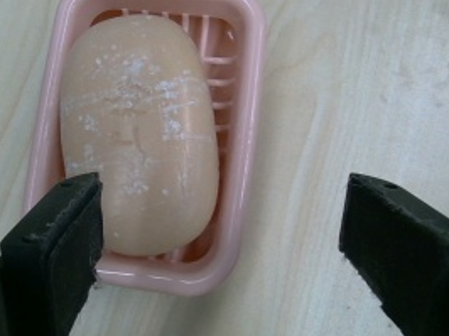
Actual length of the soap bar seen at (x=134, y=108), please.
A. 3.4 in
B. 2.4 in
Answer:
A
